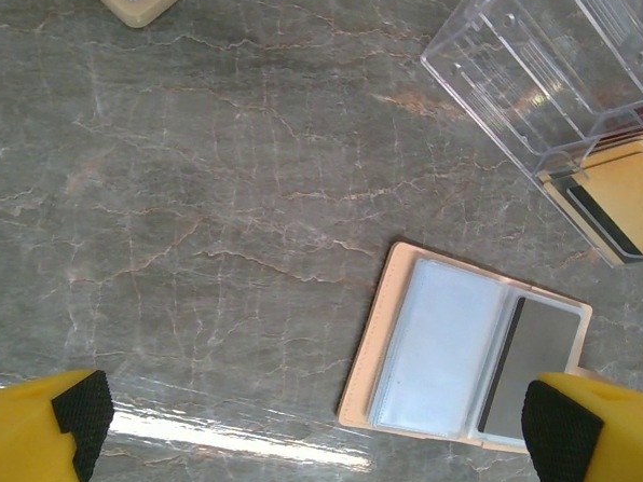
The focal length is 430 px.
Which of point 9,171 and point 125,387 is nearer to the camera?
point 9,171

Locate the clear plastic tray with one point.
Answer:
(534, 62)

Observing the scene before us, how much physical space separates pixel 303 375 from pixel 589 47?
0.262 metres

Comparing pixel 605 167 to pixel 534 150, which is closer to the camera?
pixel 605 167

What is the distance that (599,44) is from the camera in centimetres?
26.4

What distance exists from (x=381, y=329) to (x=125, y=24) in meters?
0.193

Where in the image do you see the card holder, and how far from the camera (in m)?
[447,346], 0.244 m

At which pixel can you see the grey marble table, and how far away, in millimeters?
[188,192], 196 millimeters

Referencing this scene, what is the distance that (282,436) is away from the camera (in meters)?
0.226

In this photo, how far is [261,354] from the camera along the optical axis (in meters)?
0.217

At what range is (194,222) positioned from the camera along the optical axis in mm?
199

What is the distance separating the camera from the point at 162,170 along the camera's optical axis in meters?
0.191

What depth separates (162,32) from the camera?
0.184 metres

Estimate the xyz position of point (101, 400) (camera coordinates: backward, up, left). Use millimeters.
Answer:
(-91, -35, 48)

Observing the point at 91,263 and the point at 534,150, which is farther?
the point at 534,150

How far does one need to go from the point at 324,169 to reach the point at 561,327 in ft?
0.600

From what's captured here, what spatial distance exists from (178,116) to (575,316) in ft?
0.862

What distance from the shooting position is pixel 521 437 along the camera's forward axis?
269 mm

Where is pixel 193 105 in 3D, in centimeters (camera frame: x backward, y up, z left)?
(-19.2, 6.2, 5.9)

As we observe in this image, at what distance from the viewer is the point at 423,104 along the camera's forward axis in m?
0.230
